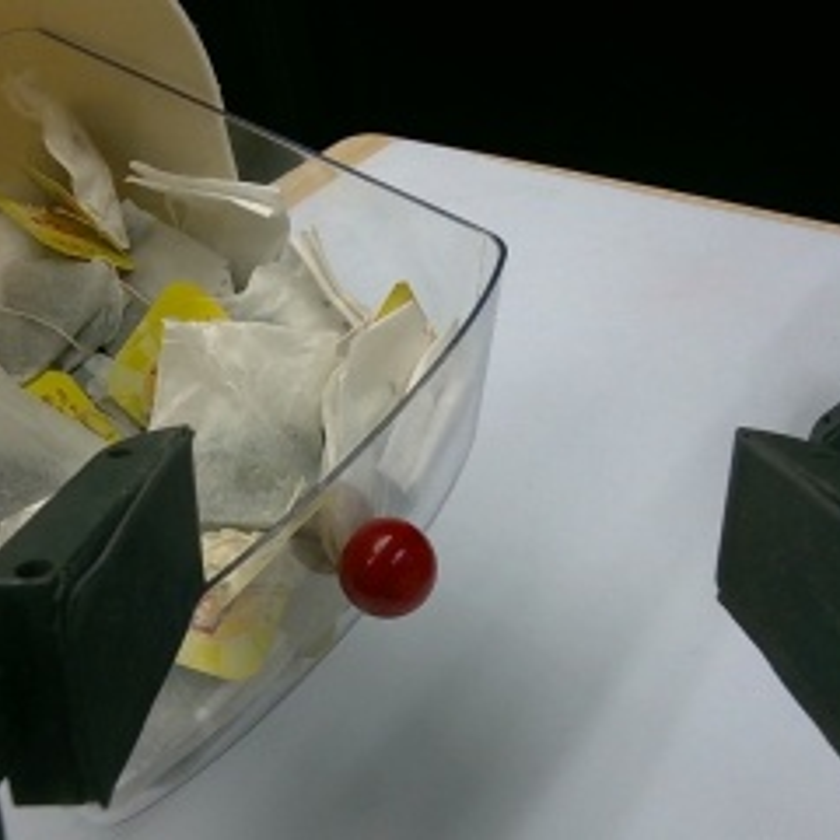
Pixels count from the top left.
What's the length of the vector from the red ball knob at (390, 565) to the tea bag at (246, 372)? Tell me briefly.

I get 5.2 cm.

Is the red ball knob at (390, 565) nearer the camera than the tea bag at (246, 372), or is it the reverse? Tell me briefly.

The nearer one is the red ball knob.

To grasp the red ball knob at (390, 565), what opening width is needed? Tell me briefly.

Around 1.6 cm, I'd say.

